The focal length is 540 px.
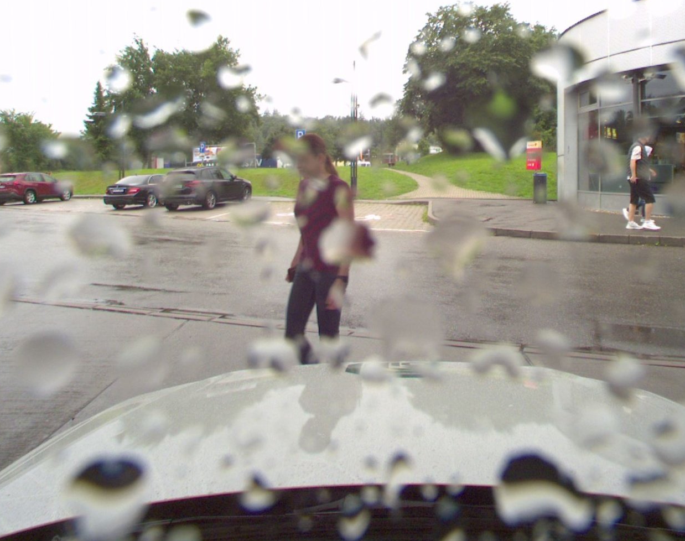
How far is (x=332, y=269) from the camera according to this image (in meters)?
3.29

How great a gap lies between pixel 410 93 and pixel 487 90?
21.8 feet

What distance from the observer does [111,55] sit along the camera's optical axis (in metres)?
55.1

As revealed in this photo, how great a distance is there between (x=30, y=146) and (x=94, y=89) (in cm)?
3174

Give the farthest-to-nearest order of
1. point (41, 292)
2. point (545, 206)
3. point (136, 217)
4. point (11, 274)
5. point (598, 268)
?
point (136, 217) > point (545, 206) > point (11, 274) > point (598, 268) > point (41, 292)

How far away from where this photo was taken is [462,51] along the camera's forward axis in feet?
127

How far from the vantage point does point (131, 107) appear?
53353 mm

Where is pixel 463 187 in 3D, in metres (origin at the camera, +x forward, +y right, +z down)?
(24.12, 5.61, -3.75)

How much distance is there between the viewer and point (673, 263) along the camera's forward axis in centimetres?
774

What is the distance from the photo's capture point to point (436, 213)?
572 inches

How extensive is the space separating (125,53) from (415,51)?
33.0m

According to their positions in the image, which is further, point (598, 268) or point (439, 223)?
point (439, 223)

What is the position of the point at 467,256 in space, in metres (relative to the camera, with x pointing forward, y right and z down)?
(8.69, 2.04, -0.22)

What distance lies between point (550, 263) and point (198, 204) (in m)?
15.6

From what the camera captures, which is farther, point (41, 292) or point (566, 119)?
point (566, 119)

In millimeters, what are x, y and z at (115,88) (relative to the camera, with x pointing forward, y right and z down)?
(49615, -21182, -16802)

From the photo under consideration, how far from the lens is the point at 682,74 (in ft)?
42.3

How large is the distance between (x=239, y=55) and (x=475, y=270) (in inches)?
2060

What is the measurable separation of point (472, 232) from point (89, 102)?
45769 mm

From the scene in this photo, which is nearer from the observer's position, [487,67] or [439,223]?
[439,223]

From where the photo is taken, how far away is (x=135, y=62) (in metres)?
52.2

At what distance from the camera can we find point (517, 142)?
39.6 metres

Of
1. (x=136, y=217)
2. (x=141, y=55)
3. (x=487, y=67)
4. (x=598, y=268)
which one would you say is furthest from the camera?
(x=141, y=55)
